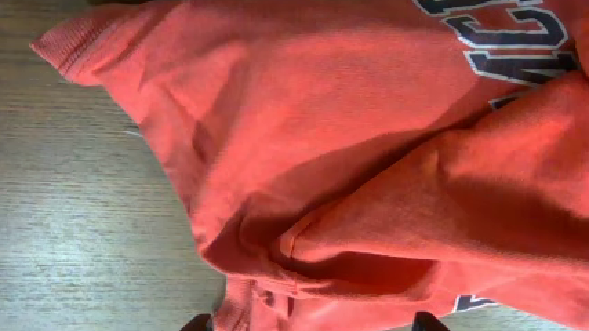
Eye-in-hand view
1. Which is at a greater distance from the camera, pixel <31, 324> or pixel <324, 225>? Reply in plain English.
Looking at pixel <31, 324> and pixel <324, 225>, the one further back is pixel <31, 324>.
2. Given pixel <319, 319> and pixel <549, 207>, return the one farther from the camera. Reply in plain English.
In this photo, of pixel <319, 319> and pixel <549, 207>, the more distant one is pixel <319, 319>.
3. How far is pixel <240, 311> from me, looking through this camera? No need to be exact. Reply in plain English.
Pixel <240, 311> lies at roughly 25 centimeters from the camera.
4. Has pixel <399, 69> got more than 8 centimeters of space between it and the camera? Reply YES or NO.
YES.
